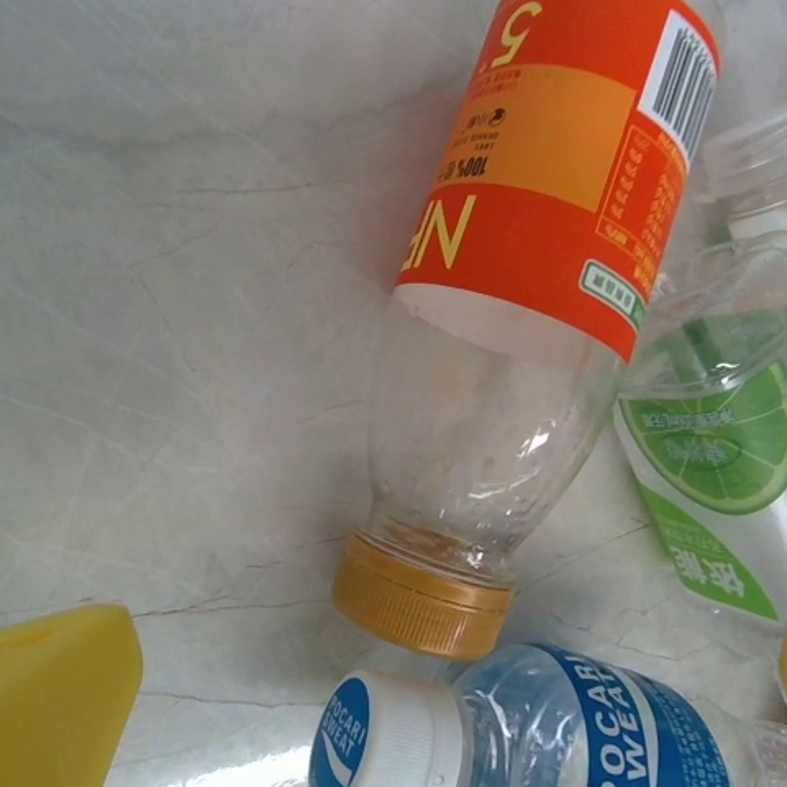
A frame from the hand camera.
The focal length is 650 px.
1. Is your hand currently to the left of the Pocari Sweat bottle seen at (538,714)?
yes
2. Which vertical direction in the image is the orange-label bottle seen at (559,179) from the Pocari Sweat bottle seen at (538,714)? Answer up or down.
up
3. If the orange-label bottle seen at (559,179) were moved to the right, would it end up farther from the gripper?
yes
